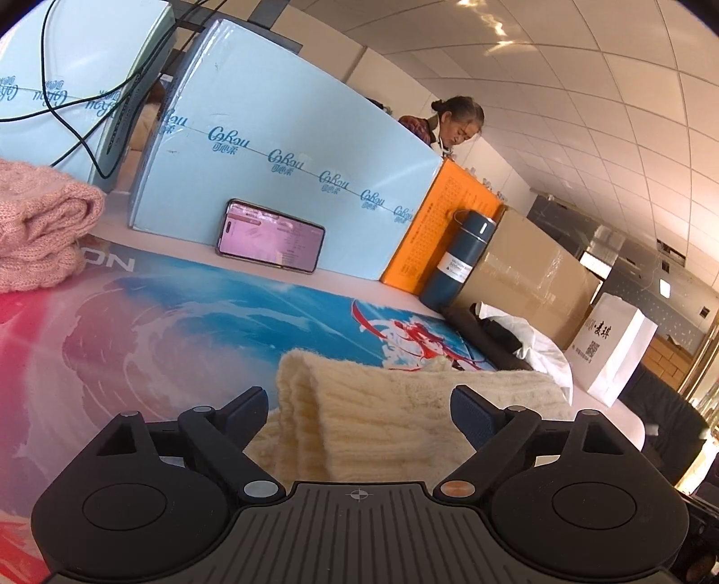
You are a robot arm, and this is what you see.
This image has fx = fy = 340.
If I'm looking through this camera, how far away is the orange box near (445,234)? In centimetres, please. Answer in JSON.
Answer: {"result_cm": 68.8}
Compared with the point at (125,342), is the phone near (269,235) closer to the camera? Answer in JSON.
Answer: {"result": false}
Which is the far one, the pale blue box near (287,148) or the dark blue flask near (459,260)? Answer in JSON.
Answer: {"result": "dark blue flask"}
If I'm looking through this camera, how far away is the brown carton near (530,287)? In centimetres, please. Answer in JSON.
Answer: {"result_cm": 76.7}
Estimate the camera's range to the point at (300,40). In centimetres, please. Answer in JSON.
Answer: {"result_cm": 299.5}
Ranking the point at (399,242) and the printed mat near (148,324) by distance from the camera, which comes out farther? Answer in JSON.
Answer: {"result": "point at (399,242)"}
